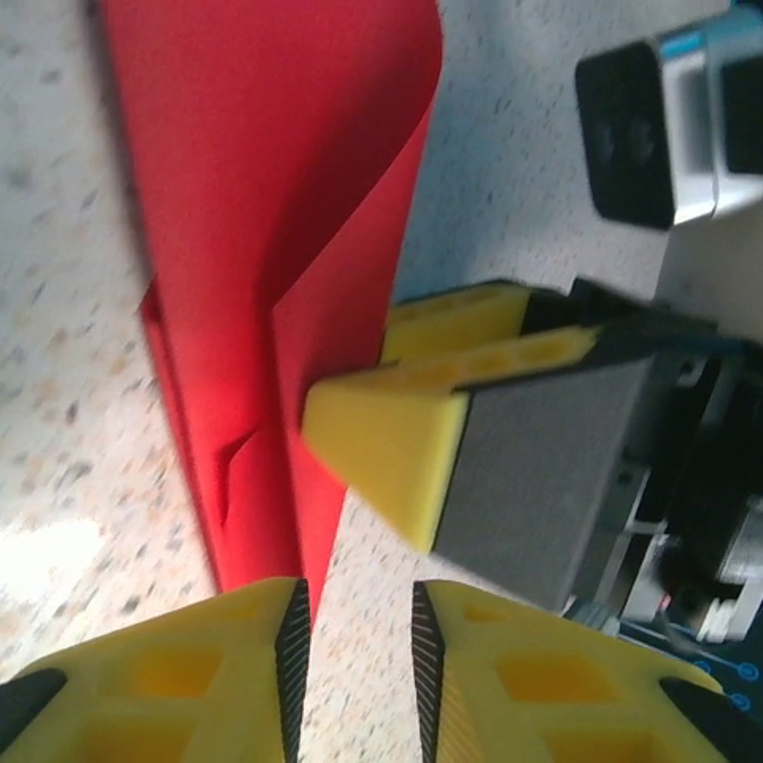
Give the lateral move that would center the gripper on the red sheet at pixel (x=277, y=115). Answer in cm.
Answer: left: 1.9 cm
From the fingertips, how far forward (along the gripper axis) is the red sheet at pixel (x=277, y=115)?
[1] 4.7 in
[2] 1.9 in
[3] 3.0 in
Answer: 3
